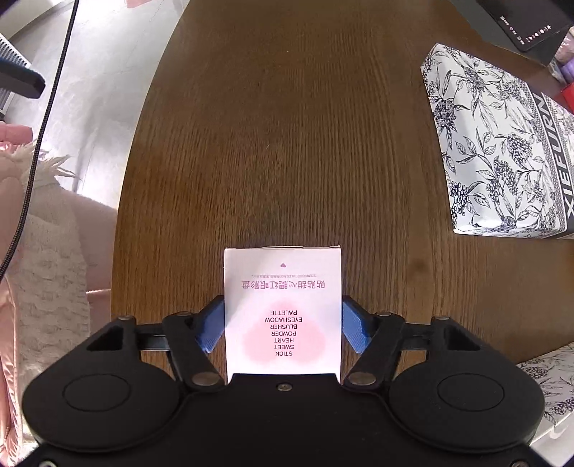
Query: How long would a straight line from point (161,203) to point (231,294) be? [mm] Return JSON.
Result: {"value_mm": 107}
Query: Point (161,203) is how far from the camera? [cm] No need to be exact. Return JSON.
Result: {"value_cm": 18}
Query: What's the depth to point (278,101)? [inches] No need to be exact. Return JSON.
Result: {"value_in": 8}
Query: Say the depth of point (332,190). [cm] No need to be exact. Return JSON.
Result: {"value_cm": 19}
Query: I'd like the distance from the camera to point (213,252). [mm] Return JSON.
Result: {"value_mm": 180}
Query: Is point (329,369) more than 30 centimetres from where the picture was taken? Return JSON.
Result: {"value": false}
